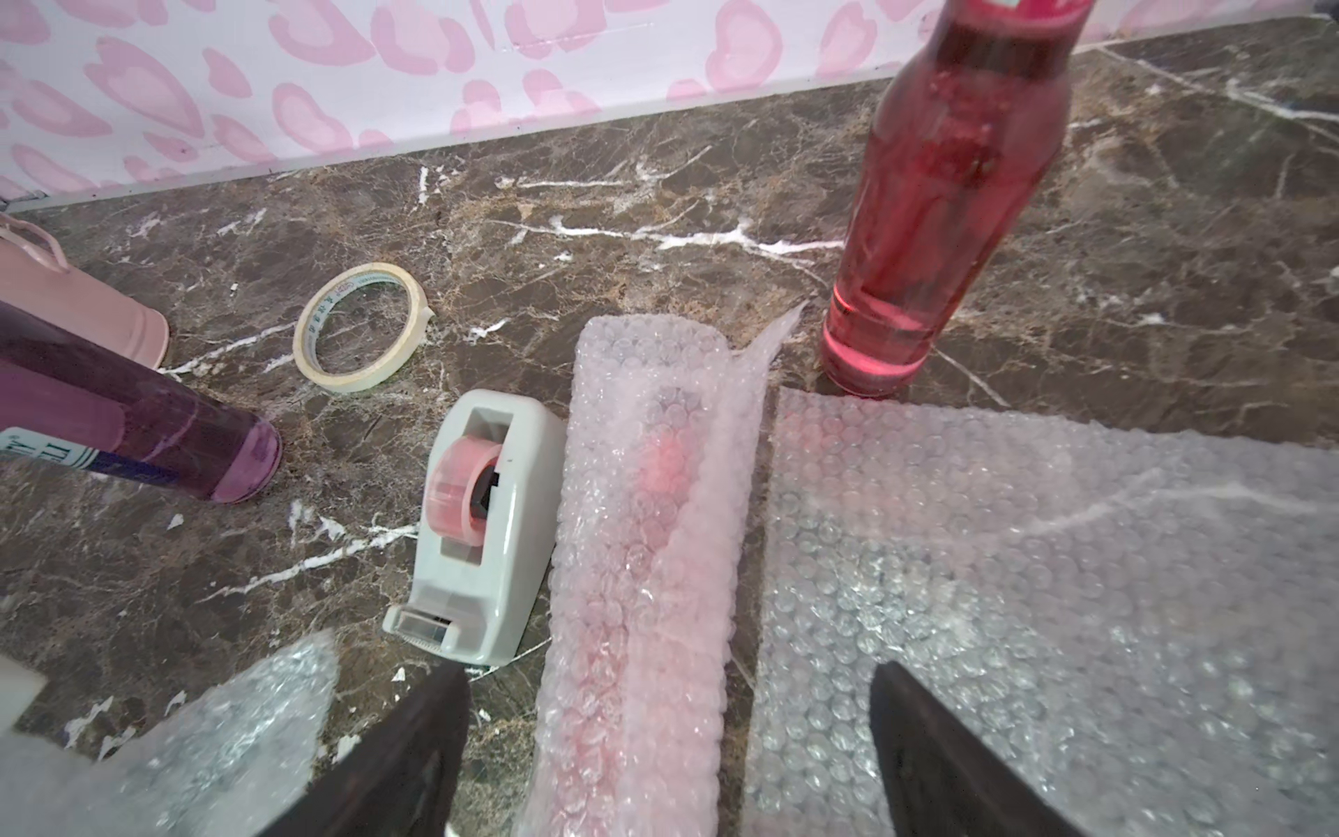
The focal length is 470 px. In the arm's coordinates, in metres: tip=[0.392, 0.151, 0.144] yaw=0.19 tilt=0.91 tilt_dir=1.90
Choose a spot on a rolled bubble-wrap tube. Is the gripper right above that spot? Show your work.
Rolled bubble-wrap tube: pixel (645, 544)
Spot straight below the gripper: (707, 672)
Gap right in the picture ~ -0.022 m
Gap up in the picture ~ 0.041 m
Picture right, in the arm's axes = (cos(yaw), sin(yaw)) = (cos(0.19), sin(0.19)) = (0.982, 0.189)
Picture up, in the arm's axes = (-sin(yaw), cos(yaw)) = (-0.189, 0.982)
Move = gap right * picture right + gap up * picture up = -0.022 * (0.982, 0.189) + 0.041 * (-0.189, 0.982) = (-0.029, 0.036) m
New position = tip + move = (0.392, 0.151) + (-0.029, 0.036) = (0.363, 0.187) m
Distance to move = sqrt((-0.029)**2 + 0.036**2) = 0.046 m
Lined up (within 0.02 m)? 0.046 >= 0.02, so no
